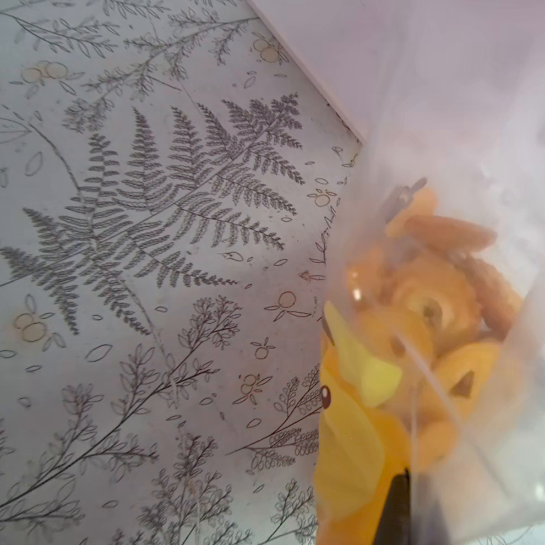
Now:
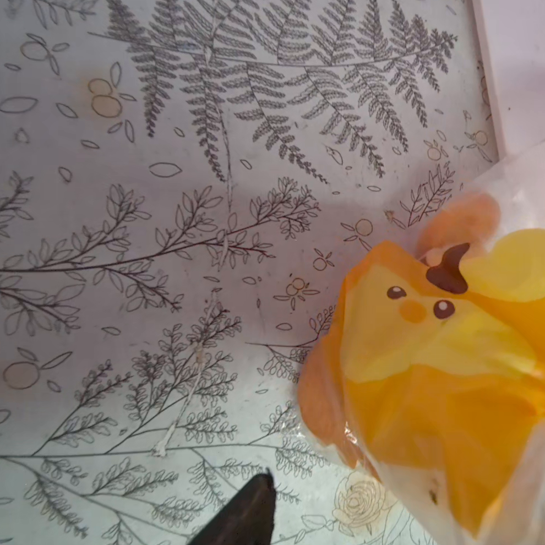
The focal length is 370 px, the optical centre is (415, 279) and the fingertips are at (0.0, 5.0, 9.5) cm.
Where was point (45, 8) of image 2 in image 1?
out of view
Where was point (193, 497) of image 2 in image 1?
out of view
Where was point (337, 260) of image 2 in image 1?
[275, 341]
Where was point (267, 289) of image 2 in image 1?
[225, 400]
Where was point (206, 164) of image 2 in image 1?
[129, 329]
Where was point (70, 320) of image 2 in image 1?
[75, 513]
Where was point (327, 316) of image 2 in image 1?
[288, 392]
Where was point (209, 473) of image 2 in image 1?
out of view
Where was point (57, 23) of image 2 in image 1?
out of view
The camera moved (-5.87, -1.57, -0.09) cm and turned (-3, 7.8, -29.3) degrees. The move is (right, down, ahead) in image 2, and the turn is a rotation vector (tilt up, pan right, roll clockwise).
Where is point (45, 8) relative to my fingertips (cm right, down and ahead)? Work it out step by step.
In image 1: out of view, so can't triangulate
Estimated depth ≈ 12.9 cm
Right of the camera ≈ -12.9 cm
Down from the camera ≈ -8.9 cm
From the fingertips = (right, down, depth) − fingertips = (-12.9, -8.9, 12.9) − (0.0, 5.0, 9.5) = (-12.9, -13.9, 3.4) cm
Would closing now pinch that exact spot? no
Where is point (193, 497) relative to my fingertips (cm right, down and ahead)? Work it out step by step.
In image 1: out of view, so can't triangulate
Estimated depth ≈ 14.7 cm
Right of the camera ≈ -8.8 cm
Down from the camera ≈ 8.1 cm
From the fingertips = (right, down, depth) − fingertips = (-8.8, 8.1, 14.7) − (0.0, 5.0, 9.5) = (-8.8, 3.1, 5.2) cm
Would closing now pinch that exact spot? no
